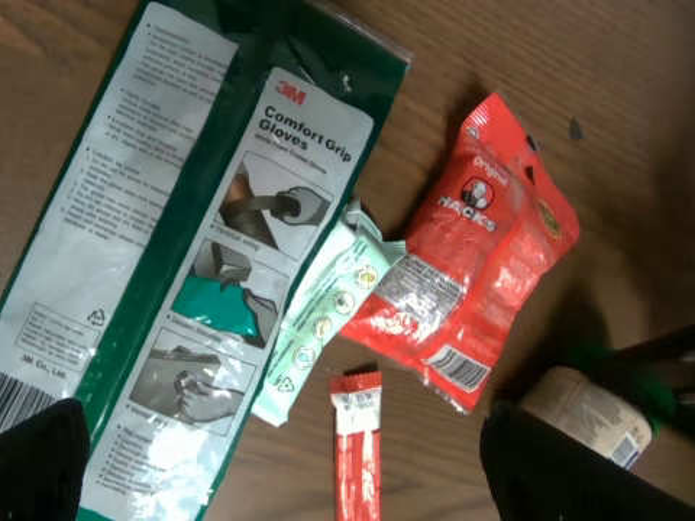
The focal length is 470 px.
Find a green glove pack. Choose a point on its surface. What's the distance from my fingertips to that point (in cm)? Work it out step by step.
Where the fingertips would meet: pixel (276, 427), depth ~ 9.5 cm
Green glove pack: pixel (238, 113), depth ~ 23.2 cm
Forward = object depth - fingertip depth = 23.2 - 9.5 = 13.7 cm
Right of the fingertips ~ -2.0 cm
Down from the fingertips ~ -10.7 cm
Straight-line distance = sqrt(forward**2 + right**2 + down**2) = sqrt(13.7**2 + (-2.0)**2 + (-10.7)**2) = 17.5 cm
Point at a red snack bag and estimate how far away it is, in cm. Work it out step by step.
Position in the image: (495, 229)
Edges: (406, 366), (536, 153)
Span in the image = sqrt((536 - 406)**2 + (366 - 153)**2) = 250 px
True span ~ 15.3 cm
Depth = focal length * true span / span in the image = 470 * 15.3 / 250 = 28.8 cm
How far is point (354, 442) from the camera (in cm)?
28.9
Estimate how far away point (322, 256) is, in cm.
24.9
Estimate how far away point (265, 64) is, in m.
0.235
